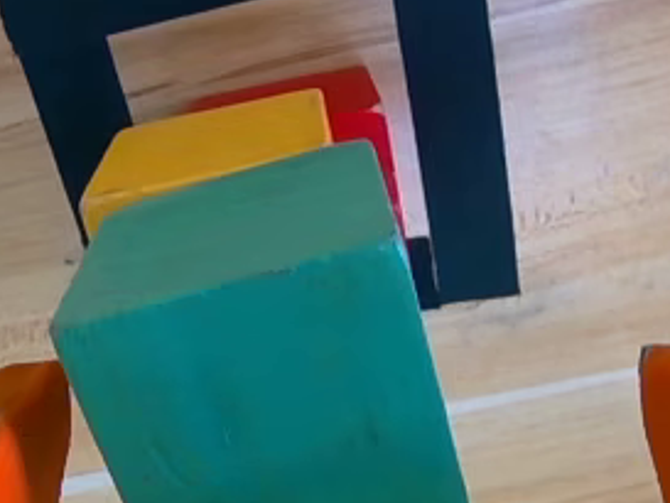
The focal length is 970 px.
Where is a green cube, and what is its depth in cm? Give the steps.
Pixel: (236, 327)
Opposite edges: (90, 419), (424, 328)
Size in pixels = √((424 - 90)² + (419 - 328)²) = 346 px
Real size ≈ 3.9 cm
Distance from the camera = focal length × real size / size in pixels = 970 × 3.9 / 346 = 10.9 cm
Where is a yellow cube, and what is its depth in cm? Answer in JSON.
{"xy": [155, 158], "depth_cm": 15.7}
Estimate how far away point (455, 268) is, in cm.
23.7
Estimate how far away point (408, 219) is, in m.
0.231
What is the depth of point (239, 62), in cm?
21.3
